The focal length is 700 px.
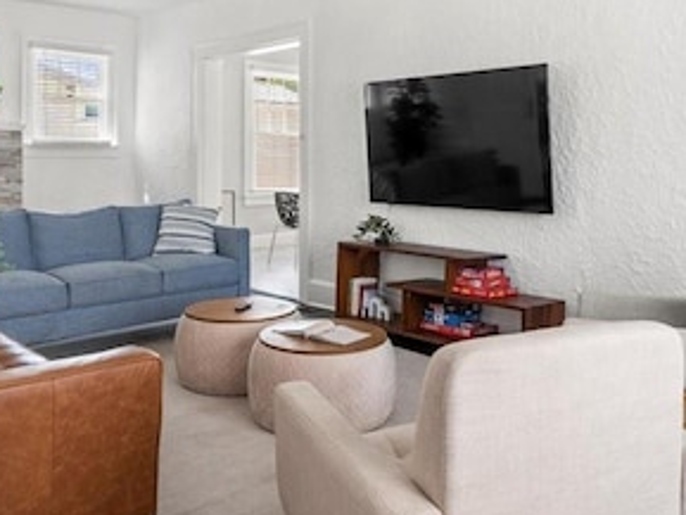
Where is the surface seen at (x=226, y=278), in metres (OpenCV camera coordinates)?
(-0.84, 0.12, 5.27)

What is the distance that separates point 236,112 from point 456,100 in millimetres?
4673

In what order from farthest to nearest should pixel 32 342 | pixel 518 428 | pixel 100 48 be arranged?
pixel 100 48
pixel 32 342
pixel 518 428

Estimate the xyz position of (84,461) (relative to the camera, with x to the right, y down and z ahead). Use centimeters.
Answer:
(-71, 54, 209)

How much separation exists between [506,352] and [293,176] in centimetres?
829

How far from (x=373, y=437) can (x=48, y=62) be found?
673 cm

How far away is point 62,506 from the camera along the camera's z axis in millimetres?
2076

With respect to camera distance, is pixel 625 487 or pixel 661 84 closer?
pixel 625 487

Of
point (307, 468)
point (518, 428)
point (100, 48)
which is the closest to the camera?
point (518, 428)

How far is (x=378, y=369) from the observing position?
3.20 m

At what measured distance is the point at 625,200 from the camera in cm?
373

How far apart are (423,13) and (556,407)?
3.91 meters

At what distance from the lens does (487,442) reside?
1.26 meters

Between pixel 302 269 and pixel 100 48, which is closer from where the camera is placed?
pixel 302 269

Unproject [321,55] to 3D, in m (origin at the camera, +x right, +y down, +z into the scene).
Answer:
(-0.16, -1.63, 5.43)

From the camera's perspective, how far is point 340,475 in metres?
1.52

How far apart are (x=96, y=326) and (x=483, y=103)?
9.26ft

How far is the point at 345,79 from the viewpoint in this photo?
5285mm

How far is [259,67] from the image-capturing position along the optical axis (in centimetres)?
864

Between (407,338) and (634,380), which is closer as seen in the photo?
(634,380)

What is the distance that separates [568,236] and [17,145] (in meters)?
5.51

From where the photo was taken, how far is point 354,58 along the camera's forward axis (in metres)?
5.17

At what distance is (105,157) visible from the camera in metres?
7.77
